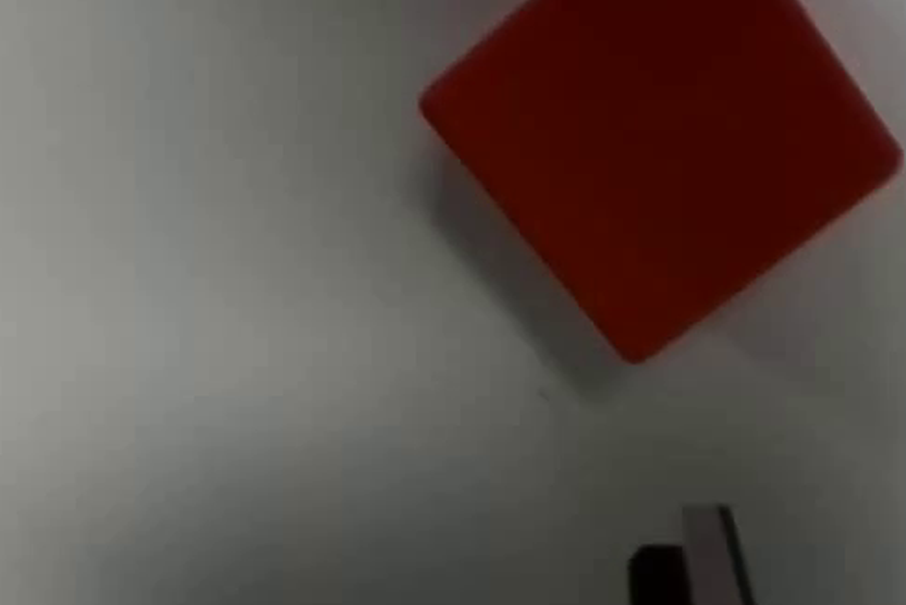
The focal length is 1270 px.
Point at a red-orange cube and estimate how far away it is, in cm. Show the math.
Position in the image: (662, 117)
Edge pixels: (519, 236), (805, 7)
Size in the image = sqrt((805 - 519)**2 + (236 - 7)**2) = 366 px
True size ~ 5.0 cm
Depth = focal length * true size / size in the image = 1270 * 5.0 / 366 = 17.3 cm
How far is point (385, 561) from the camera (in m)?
0.25
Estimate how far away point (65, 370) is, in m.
0.24
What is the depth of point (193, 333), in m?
0.24
